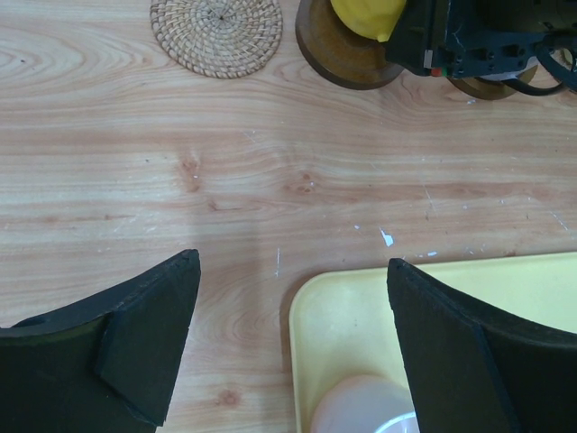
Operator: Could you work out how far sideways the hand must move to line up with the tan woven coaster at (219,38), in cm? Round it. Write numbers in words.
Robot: Seven centimetres left.
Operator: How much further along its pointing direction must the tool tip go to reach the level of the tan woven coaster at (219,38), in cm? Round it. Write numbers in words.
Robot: Twenty-two centimetres.
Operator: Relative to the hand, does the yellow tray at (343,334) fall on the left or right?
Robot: Right.
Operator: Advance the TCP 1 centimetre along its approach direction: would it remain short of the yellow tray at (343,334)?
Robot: Yes.
